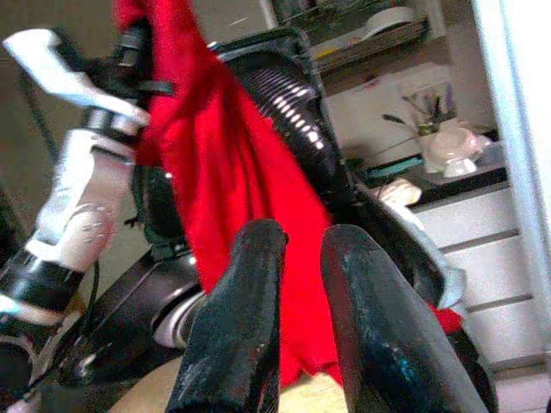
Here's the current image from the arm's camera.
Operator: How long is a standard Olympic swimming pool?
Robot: A standard Olympic swimming pool is 50 metres long.
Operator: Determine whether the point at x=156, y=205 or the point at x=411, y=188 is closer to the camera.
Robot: point at x=156, y=205
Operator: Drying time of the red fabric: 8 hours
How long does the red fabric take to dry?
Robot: It takes 8 hours to dry.
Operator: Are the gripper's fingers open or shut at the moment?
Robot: The gripper is open, with a clear gap between its two dark fingers.
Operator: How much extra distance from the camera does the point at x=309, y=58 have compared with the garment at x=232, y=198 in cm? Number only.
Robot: 35.1
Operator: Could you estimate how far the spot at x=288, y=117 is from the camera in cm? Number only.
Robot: 70.7
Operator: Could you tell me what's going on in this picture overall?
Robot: Two dark gripper fingers point toward a long piece of bright red fabric hanging in front of black equipment. A white and black robot arm is on the left, and white drawers stand on the right beneath a cluttered countertop. The whole view is tilted.
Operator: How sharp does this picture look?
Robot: It looks rather soft and grainy, with blurry details in the background.
